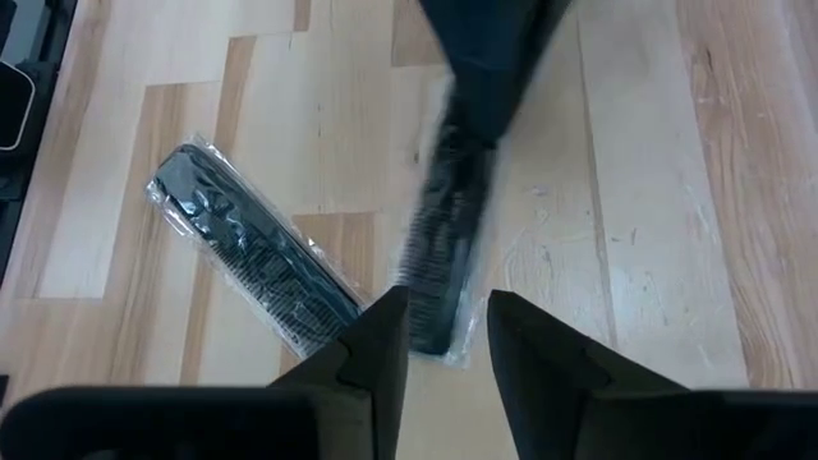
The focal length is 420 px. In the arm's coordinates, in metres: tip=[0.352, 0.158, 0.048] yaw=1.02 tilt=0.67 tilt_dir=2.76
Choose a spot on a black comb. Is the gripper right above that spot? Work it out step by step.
Black comb: at (441, 249)
Spot straight below the gripper: (455, 321)
Gap right in the picture ≈ -0.005 m
Gap up in the picture ≈ 0.029 m
Picture right, in the arm's axes = (cos(yaw), sin(yaw)) = (cos(1.02), sin(1.02)) = (0.523, 0.852)
Picture up, in the arm's axes = (-sin(yaw), cos(yaw)) = (-0.852, 0.523)
Move = gap right × picture right + gap up × picture up = -0.005 × (0.523, 0.852) + 0.029 × (-0.852, 0.523) = (-0.027, 0.011) m
Target = tip + move = (0.352, 0.158) + (-0.027, 0.011) = (0.325, 0.169) m
Length of the move = √((-0.027)² + 0.011²) = 0.029 m
Lined up (within 0.02 m)? 0.029 ≥ 0.02, so no
